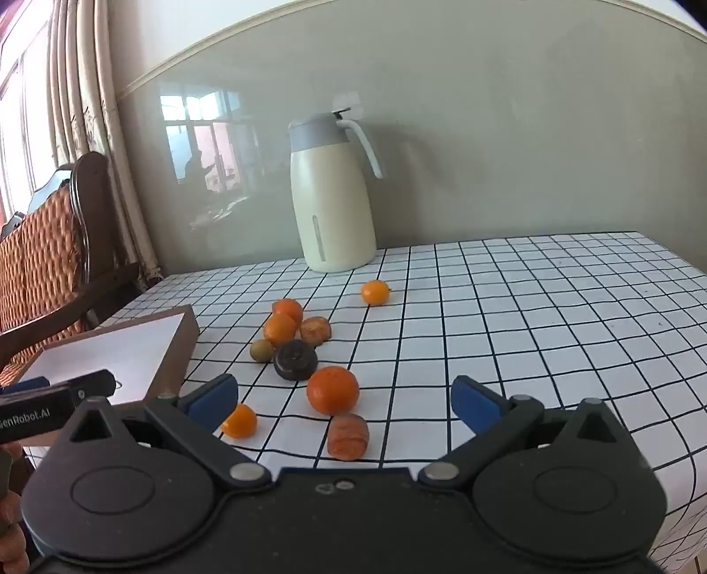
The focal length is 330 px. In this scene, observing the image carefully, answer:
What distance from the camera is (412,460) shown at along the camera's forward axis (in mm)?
204

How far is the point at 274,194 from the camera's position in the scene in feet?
2.20

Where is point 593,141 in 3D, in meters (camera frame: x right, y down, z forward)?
(0.499, -0.318, 0.466)

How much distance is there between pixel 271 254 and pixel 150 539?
725mm

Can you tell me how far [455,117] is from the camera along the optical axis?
1.730ft

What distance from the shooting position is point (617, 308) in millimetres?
293

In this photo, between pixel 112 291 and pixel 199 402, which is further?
pixel 112 291

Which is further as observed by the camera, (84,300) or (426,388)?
(84,300)

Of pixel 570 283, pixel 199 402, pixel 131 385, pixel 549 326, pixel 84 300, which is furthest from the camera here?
pixel 84 300

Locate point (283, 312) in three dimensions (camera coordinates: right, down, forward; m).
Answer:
(-0.074, 0.016, 0.388)

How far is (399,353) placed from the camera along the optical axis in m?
0.32

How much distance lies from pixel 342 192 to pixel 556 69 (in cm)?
50.9

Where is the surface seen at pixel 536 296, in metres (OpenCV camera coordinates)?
(0.239, -0.004, 0.365)

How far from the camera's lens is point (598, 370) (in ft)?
0.73

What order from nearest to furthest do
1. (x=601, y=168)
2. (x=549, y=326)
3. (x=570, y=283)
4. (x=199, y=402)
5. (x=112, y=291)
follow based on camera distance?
1. (x=199, y=402)
2. (x=549, y=326)
3. (x=570, y=283)
4. (x=601, y=168)
5. (x=112, y=291)

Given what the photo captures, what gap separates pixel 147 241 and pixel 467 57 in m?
0.88

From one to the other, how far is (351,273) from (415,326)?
0.699 ft

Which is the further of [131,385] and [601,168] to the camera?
[601,168]

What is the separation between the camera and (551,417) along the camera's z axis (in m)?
0.07

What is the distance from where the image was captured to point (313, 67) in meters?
0.54

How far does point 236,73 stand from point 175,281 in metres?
0.51

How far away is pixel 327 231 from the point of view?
1.744ft

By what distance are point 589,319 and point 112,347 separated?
2.123ft
